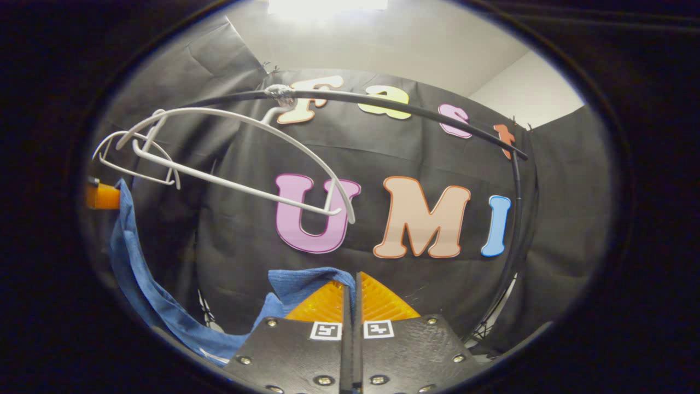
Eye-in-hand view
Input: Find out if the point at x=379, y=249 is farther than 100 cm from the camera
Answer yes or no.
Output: no
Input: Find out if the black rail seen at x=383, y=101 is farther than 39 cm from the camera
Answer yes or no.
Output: no
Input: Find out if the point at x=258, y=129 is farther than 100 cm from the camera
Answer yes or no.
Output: no
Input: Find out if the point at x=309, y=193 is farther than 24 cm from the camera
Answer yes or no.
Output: yes
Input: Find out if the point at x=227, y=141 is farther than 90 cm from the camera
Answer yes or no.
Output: no
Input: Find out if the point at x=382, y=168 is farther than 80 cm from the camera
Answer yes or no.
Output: no
